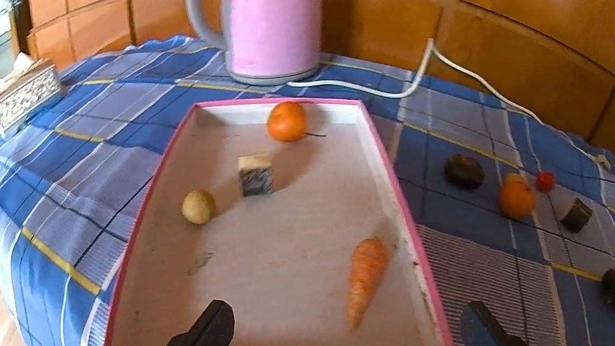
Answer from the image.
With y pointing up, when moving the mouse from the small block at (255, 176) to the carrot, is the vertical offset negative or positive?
Negative.

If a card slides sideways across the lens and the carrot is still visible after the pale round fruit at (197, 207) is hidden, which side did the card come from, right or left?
Left.

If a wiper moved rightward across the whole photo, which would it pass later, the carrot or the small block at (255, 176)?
The carrot.

